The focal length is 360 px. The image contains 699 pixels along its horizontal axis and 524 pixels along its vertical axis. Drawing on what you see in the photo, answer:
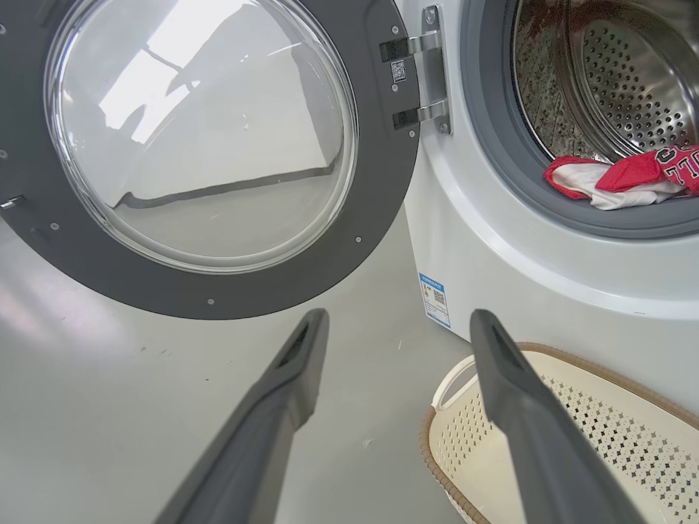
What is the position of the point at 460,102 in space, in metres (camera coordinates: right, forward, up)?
(0.129, 0.407, 0.188)

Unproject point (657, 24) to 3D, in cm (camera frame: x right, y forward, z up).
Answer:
(44.0, 45.2, 34.3)

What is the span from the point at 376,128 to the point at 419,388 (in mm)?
419

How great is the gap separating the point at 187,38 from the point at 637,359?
0.541m

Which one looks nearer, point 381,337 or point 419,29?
point 419,29

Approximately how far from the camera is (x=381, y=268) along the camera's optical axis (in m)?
0.914

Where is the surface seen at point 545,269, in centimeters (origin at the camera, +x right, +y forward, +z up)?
(23.8, 41.3, -0.9)

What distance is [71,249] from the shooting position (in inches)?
13.41

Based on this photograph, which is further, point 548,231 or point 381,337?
point 381,337

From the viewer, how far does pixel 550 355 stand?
428 millimetres

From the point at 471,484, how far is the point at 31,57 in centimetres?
62.0

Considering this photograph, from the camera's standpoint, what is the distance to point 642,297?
0.324 meters

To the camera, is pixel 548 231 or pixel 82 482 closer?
pixel 548 231

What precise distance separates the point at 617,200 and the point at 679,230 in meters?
0.077

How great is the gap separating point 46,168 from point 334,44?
0.917 ft

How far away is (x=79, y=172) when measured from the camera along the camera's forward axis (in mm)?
325

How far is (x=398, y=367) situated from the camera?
0.639 metres

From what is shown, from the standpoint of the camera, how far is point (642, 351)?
1.106ft

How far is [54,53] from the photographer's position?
0.957ft

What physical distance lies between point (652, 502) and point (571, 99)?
1.958 ft

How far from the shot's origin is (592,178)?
0.359m

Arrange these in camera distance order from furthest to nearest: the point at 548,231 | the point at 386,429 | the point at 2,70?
the point at 386,429 → the point at 548,231 → the point at 2,70

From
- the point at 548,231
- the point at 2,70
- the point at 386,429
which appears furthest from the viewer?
the point at 386,429
